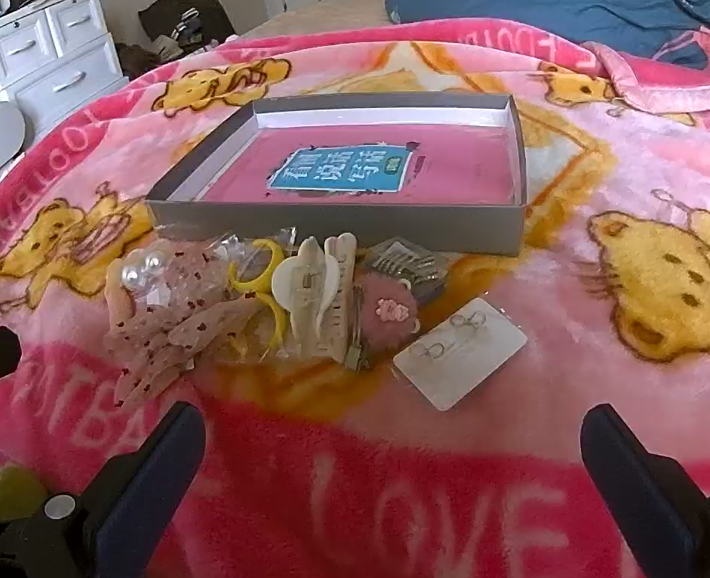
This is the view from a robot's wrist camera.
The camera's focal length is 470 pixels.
Q: Tell me: pixel (504, 483) or pixel (493, 200), which is nearer the camera?
A: pixel (504, 483)
B: pixel (493, 200)
A: A: pixel (504, 483)
Q: Pixel (493, 200) to pixel (551, 437), how far?
A: 8.3 in
B: 4.2 in
C: 5.9 in
D: 3.0 in
A: A: 8.3 in
Q: the depth at pixel (534, 61)?
A: 21.9 in
B: 14.2 in
A: A: 21.9 in
Q: Give me the range from the camera to pixel (677, 350).
A: 6.0 in
B: 11.9 in
C: 16.7 in
D: 8.5 in
A: D: 8.5 in
Q: how far between pixel (174, 497) and pixel (677, 350)
A: 6.9 in
B: 10.1 in
A: B: 10.1 in
